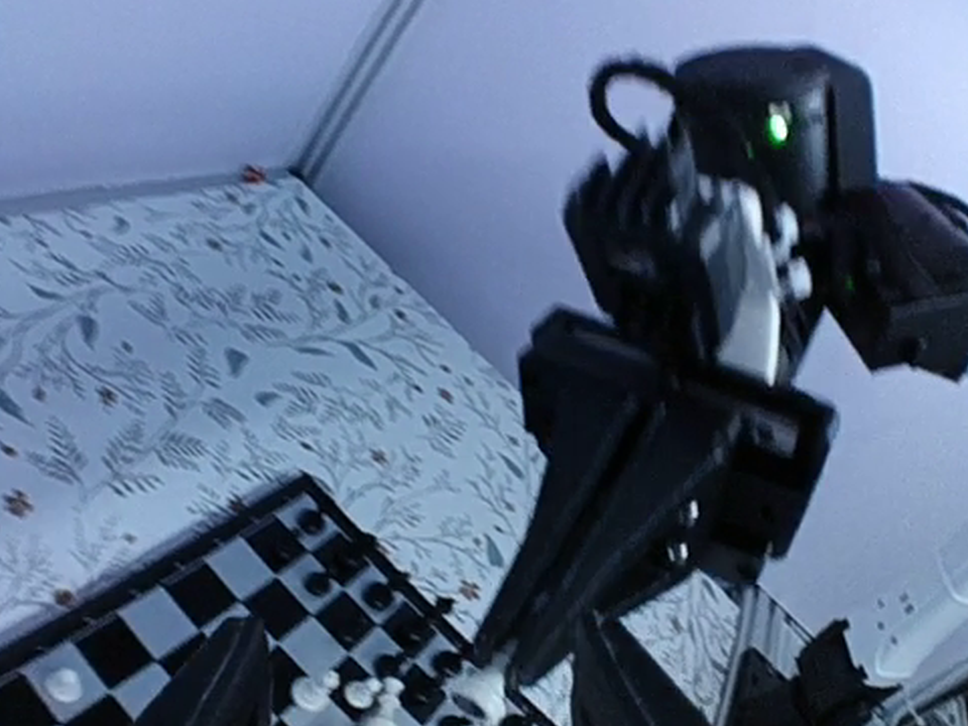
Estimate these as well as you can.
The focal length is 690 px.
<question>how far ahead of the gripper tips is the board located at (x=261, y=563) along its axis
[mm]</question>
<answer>Around 214 mm</answer>
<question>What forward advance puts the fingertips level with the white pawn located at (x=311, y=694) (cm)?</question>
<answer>Around 14.0 cm</answer>
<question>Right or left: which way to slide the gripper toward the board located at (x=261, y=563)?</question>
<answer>Left</answer>
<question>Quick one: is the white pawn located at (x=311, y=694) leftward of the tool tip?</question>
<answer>Yes</answer>
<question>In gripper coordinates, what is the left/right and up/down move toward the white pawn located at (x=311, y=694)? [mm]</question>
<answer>Left by 58 mm, down by 242 mm</answer>
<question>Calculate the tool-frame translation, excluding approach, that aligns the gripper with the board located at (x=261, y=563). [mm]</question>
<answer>Left by 95 mm, down by 217 mm</answer>
